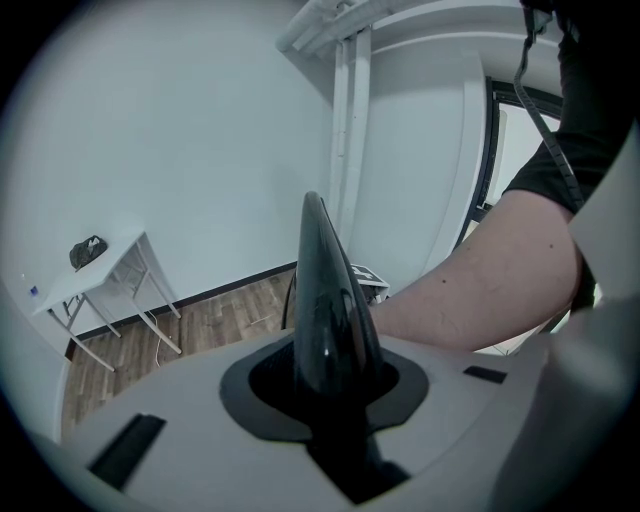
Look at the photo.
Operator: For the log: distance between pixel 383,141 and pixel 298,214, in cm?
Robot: About 92 cm
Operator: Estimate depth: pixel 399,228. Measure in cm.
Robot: About 99 cm
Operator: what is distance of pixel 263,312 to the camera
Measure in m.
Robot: About 1.15 m
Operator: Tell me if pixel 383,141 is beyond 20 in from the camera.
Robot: Yes
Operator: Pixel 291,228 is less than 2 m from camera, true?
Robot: Yes
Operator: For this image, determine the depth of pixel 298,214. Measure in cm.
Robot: About 138 cm
